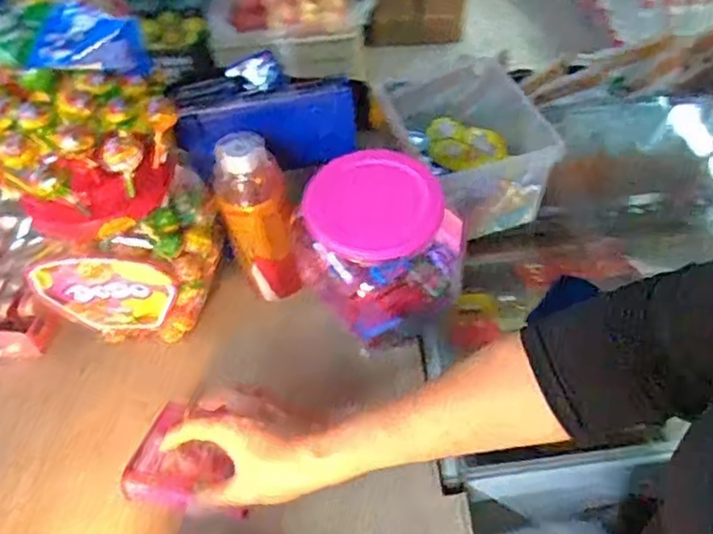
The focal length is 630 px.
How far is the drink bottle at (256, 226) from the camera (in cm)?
62.1
